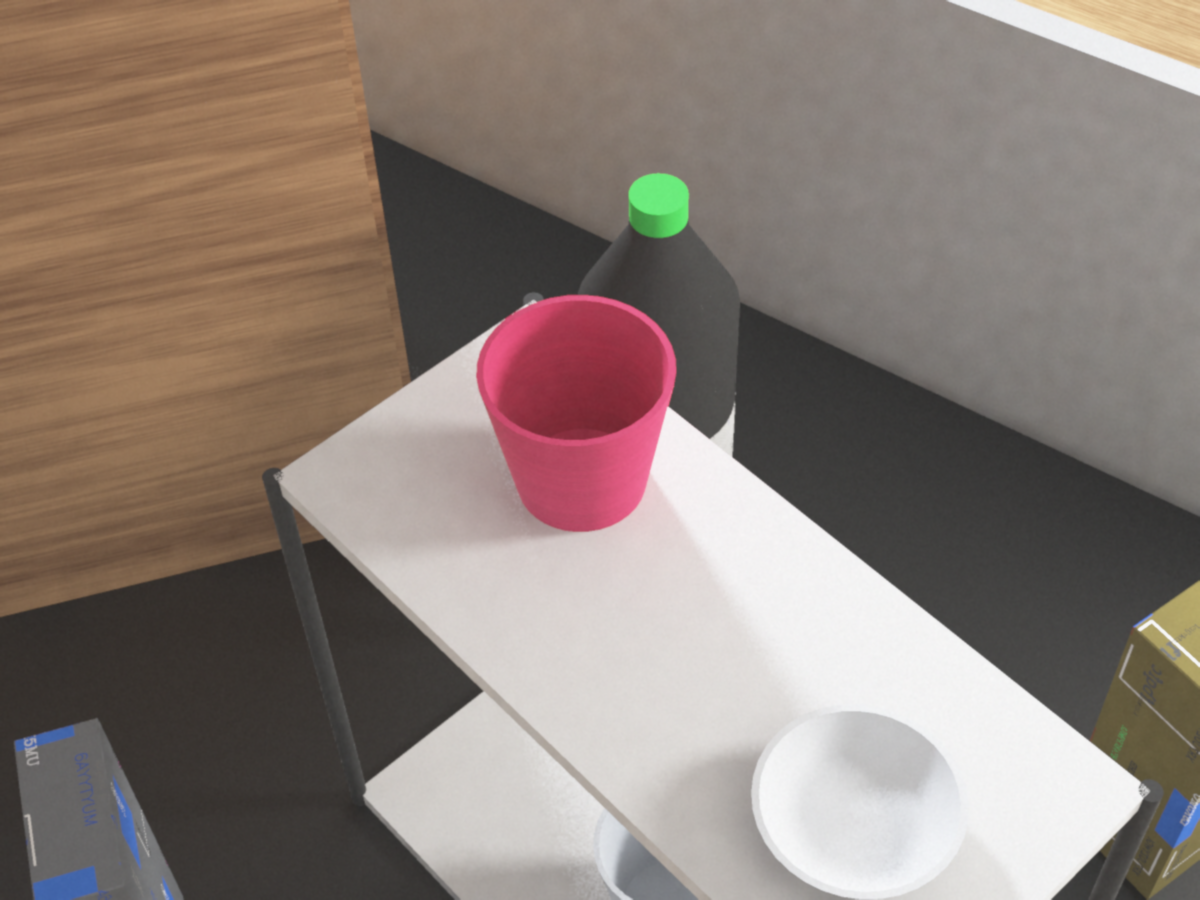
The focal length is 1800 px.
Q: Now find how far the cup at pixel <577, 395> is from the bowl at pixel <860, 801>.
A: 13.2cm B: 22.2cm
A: B
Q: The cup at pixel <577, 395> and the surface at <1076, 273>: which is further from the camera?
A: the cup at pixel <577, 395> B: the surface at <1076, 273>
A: B
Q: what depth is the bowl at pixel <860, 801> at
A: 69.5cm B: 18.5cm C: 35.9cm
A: A
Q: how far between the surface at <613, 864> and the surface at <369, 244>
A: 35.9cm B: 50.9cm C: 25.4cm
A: A
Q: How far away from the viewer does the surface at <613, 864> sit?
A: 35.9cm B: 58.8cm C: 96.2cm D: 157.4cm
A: C
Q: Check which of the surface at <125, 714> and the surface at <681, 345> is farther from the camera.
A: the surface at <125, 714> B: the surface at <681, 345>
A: A
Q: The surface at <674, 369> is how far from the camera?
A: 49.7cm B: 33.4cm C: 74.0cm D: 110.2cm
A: C
